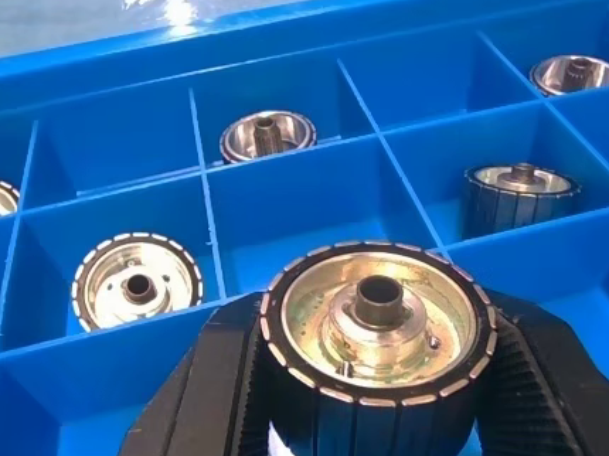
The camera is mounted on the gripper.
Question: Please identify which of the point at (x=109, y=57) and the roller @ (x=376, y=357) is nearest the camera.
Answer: The roller @ (x=376, y=357).

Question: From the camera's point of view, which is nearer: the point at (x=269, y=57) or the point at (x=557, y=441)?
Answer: The point at (x=557, y=441).

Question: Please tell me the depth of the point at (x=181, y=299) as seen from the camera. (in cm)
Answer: Around 15.8 cm.

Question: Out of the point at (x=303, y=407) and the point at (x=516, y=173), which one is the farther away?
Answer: The point at (x=516, y=173).

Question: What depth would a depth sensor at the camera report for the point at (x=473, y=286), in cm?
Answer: Around 8.7 cm.

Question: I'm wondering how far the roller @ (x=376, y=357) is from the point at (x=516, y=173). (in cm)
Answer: Around 12.0 cm.

